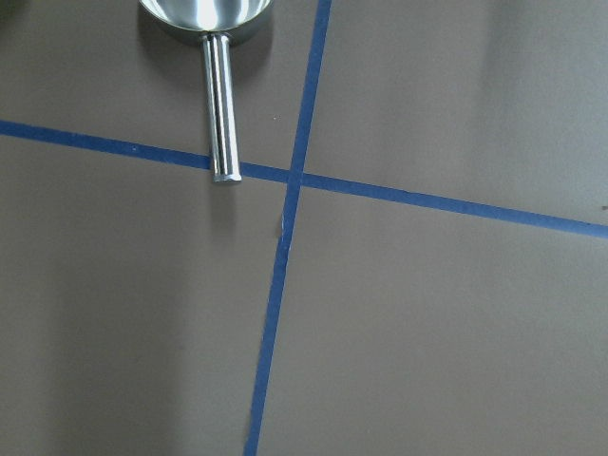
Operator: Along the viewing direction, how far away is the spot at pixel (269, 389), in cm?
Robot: roughly 33.1 centimeters
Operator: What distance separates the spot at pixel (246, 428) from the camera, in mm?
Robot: roughly 330 millimeters
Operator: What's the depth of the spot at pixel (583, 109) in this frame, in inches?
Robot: roughly 14.0 inches
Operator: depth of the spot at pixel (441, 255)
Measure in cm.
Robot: roughly 34.4 centimeters
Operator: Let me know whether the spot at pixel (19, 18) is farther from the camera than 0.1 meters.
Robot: yep
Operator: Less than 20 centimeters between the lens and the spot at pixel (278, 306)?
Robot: nope
